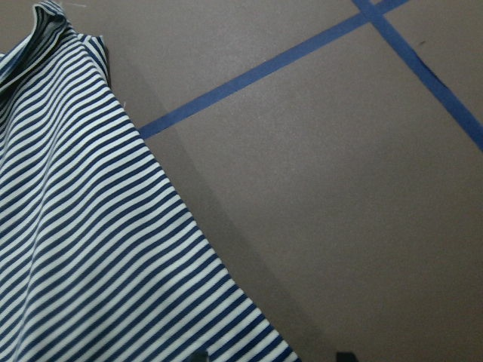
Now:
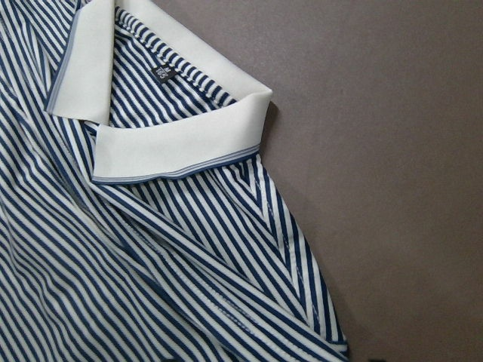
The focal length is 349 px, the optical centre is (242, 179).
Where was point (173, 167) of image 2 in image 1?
out of view
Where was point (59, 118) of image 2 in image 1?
out of view
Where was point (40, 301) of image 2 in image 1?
out of view
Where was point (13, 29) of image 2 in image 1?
out of view
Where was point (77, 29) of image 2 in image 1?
out of view
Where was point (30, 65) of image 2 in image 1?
out of view
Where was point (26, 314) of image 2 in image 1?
out of view
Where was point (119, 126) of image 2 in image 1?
out of view
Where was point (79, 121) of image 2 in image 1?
out of view
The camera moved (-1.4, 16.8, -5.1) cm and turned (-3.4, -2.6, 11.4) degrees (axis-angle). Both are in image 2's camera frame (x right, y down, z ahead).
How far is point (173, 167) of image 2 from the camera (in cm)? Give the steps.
Match in image 1: out of view, so can't triangulate
Depth ~ 22.7 cm
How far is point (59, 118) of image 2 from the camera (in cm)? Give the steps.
Match in image 1: out of view, so can't triangulate
Depth ~ 26.0 cm
